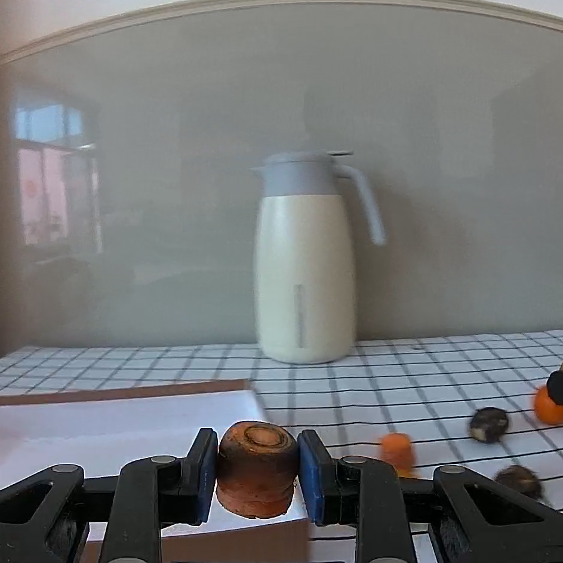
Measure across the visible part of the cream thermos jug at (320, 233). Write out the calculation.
Actual size ≈ 26.7 cm
Edges: (320, 151), (320, 362)
Apparent size = 362 - 151 = 211 px
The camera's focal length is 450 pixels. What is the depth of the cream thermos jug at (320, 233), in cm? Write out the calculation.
Depth = focal length * actual size / apparent size = 450 * 26.7 / 211 = 56.9 cm
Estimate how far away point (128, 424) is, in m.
0.396
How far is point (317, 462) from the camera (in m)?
0.112
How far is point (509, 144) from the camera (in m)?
0.585
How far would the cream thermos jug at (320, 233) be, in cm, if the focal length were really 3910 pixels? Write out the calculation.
Depth = focal length * actual size / apparent size = 3910 * 26.7 / 211 = 494.8 cm
